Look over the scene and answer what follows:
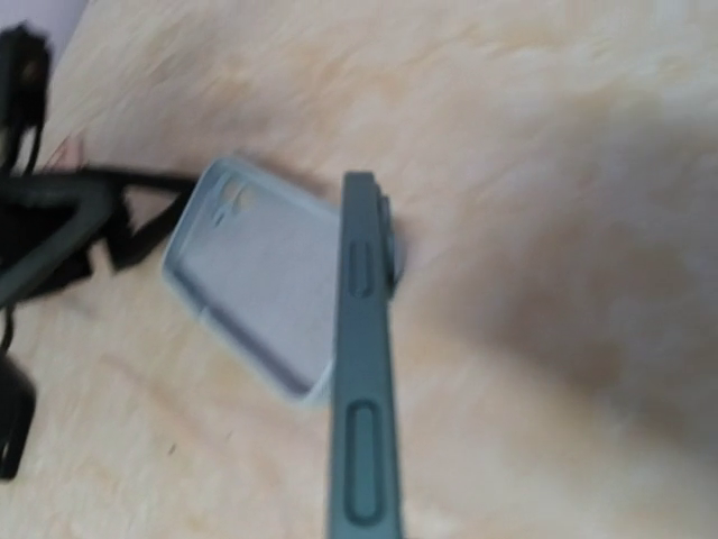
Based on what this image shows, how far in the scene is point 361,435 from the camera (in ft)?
0.214

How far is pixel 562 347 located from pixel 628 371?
22mm

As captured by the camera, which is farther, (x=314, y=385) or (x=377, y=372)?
(x=314, y=385)

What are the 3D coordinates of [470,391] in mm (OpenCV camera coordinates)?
(39, 41, 189)

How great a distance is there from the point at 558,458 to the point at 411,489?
54 mm

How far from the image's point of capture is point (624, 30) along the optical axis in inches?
7.52

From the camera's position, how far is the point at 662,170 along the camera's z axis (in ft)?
0.553

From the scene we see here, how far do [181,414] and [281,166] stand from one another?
0.137 m

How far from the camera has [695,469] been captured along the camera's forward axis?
138mm

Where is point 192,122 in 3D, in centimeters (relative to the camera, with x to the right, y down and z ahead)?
(-10.8, -9.8, 36.8)

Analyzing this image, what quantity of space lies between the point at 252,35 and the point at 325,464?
0.899 ft

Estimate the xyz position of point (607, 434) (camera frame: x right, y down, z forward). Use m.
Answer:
(0.075, 0.048, 0.156)

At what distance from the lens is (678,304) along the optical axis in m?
0.154

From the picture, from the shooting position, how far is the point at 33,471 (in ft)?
1.230

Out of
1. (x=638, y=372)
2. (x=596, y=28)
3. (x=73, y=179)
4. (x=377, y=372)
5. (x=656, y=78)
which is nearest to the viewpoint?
(x=377, y=372)

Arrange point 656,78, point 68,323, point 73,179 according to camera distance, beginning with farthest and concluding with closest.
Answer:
point 68,323 → point 73,179 → point 656,78

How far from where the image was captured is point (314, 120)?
0.937 feet

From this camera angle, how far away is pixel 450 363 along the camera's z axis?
0.646 feet

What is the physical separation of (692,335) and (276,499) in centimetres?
16.8

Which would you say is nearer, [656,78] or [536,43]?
[656,78]

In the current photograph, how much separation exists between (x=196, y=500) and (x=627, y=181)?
0.229 meters

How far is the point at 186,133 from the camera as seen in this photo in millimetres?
368

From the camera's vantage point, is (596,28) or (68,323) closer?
(596,28)
